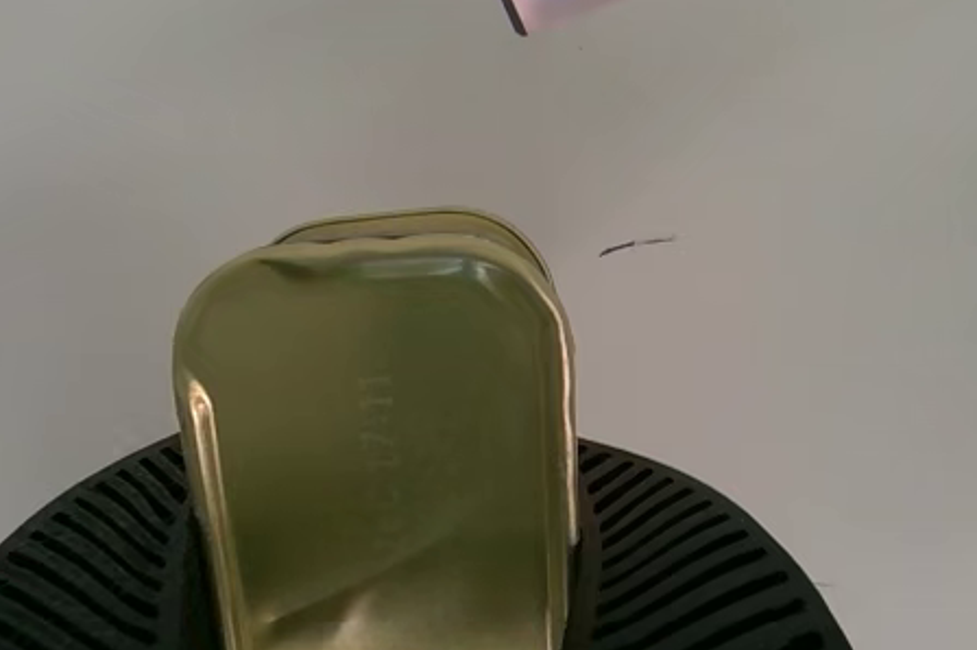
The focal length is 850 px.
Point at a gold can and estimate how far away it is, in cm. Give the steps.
Pixel: (378, 365)
Opposite edges: (209, 561), (573, 540)
Apparent size = sqrt((573 - 209)^2 + (561 - 540)^2) = 365 px
Real size: about 4.6 cm
Depth = focal length * real size / apparent size = 850 * 4.6 / 365 = 10.7 cm
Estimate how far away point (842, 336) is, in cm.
25.0
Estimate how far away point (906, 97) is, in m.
0.251
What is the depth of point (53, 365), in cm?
24.9
